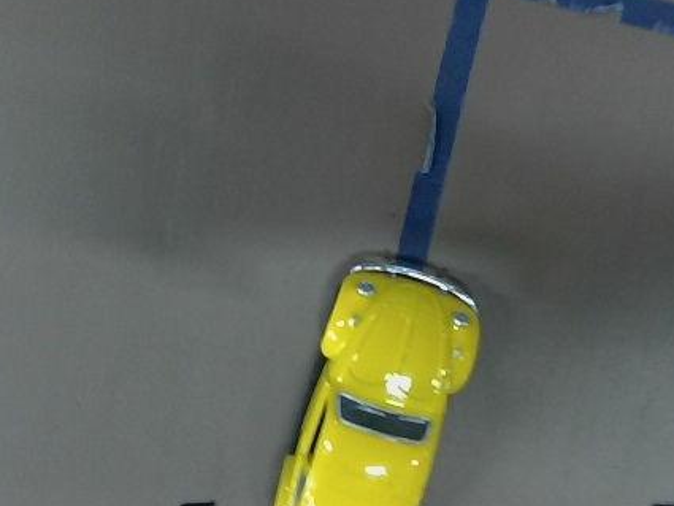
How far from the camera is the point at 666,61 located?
226 mm

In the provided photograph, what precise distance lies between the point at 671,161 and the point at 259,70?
0.135 meters

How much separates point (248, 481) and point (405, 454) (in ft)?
0.234

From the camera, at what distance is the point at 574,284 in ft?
0.796

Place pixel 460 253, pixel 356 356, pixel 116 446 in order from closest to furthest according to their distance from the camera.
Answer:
pixel 356 356, pixel 460 253, pixel 116 446

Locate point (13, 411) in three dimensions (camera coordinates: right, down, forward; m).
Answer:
(-0.112, 0.055, 0.261)

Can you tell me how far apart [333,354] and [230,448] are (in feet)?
0.203

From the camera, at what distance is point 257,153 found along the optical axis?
237 mm

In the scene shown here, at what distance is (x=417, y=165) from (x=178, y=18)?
3.43 inches

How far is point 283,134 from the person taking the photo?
0.236 m

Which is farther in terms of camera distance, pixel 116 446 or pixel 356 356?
pixel 116 446

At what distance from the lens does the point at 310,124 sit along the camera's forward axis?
23.5 centimetres

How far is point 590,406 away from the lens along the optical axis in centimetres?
25.2

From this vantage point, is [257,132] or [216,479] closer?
[257,132]

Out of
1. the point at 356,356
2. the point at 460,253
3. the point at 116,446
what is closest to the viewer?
the point at 356,356

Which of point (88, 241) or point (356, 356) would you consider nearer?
point (356, 356)

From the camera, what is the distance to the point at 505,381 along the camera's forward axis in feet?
0.825

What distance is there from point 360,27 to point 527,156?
0.066 meters

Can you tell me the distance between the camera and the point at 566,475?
25.8 cm

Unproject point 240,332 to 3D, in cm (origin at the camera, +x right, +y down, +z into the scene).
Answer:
(-3.3, 2.7, 25.1)

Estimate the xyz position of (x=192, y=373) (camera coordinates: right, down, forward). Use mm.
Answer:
(-49, 41, 255)

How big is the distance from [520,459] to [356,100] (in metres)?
0.137

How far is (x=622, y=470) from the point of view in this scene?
0.843ft
